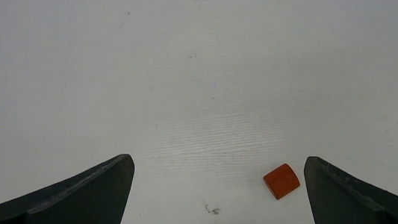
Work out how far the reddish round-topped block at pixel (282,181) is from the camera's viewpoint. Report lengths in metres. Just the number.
0.308
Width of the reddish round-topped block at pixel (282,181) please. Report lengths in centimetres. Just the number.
3.2
